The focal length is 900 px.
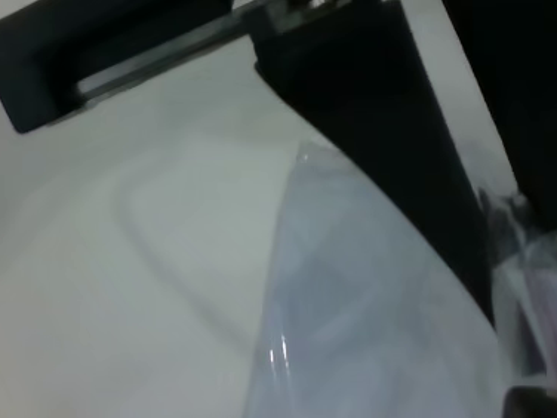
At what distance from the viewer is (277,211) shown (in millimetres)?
374

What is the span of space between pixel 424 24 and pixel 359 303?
131mm

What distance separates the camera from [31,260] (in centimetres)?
39.9

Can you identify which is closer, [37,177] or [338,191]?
[338,191]

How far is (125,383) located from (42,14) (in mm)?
223

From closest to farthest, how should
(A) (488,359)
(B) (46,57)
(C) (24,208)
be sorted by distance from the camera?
(B) (46,57), (A) (488,359), (C) (24,208)

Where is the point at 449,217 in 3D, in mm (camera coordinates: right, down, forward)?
(34, 2, 180)

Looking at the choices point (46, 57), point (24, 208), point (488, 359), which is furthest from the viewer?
point (24, 208)

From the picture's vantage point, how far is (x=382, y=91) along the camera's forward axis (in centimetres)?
17.0

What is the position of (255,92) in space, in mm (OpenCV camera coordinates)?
(-10, -53, 406)

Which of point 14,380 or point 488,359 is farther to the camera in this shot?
point 14,380

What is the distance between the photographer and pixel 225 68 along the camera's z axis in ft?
1.367

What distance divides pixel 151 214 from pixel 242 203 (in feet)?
0.136

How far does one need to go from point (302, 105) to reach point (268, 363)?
0.191m

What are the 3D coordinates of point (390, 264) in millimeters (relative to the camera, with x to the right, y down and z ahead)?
(43, 22, 350)

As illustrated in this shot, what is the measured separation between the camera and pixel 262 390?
0.343 metres

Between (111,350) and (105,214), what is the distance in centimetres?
6.4

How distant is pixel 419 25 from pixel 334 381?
0.162 m

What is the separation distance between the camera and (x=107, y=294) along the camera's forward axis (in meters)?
0.379

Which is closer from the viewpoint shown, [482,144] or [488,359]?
[488,359]

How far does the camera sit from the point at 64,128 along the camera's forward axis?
0.429 m

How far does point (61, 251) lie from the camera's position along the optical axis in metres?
0.396

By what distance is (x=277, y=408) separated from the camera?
0.339m
